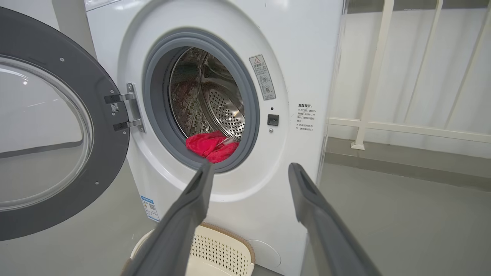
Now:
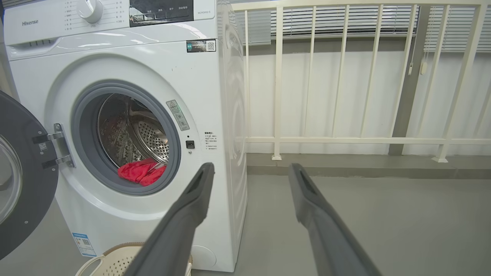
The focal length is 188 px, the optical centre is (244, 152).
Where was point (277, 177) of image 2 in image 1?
[355, 170]
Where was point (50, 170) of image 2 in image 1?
[121, 133]
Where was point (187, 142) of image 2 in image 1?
[269, 116]
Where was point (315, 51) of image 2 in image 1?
[444, 7]
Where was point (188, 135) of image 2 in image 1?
[272, 107]
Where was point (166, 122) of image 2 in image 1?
[245, 87]
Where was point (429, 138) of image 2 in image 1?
out of view
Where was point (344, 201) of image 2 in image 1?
[452, 219]
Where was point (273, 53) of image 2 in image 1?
[377, 10]
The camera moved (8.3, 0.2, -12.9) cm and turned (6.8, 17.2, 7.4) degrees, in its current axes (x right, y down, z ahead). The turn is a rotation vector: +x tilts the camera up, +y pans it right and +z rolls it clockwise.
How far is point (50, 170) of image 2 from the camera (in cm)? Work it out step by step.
Same point in image 1: (121, 133)
Lens distortion: too large to triangulate
Depth by eye ≈ 51.7 cm
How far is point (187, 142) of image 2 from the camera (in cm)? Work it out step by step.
Same point in image 1: (269, 116)
Lens distortion: small
With the camera's turn undone = (269, 116) rotated by (-6.8, -17.2, -7.4) degrees = (209, 139)
Disparity in x = 209 − 187 = 22 px
Pixels from centre = 209 − 244 = -35 px
Depth = (focal length × move right − pixels from centre × move ahead) ÷ disparity = (188 × 8.3 − (-35) × (-12.9)) ÷ 22 = (1560.4 − 451.5) ÷ 22 = 1108.9 ÷ 22 = 50.4 cm
